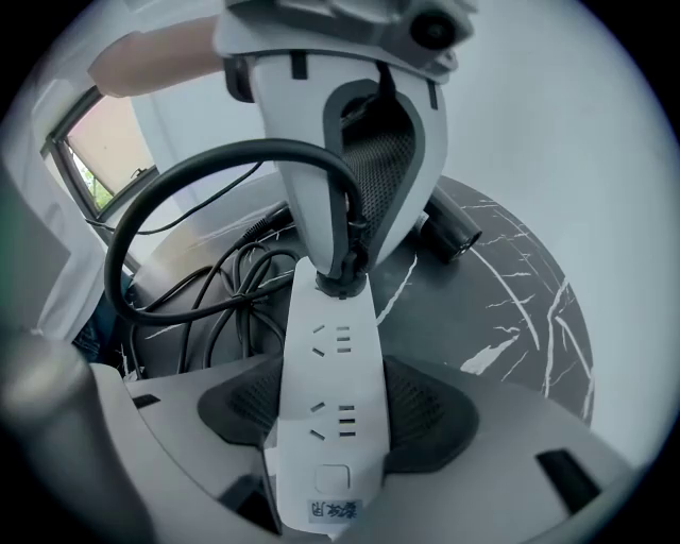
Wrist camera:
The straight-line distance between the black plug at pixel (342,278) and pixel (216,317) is 5.1 inches.
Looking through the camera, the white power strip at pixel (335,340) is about 3.6 inches away.
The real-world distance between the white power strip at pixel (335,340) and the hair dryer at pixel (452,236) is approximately 5.3 inches.
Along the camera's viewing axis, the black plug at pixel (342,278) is 3.5 inches out.
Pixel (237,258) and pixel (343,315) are 4.9 inches apart.
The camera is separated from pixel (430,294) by 5.1 inches.
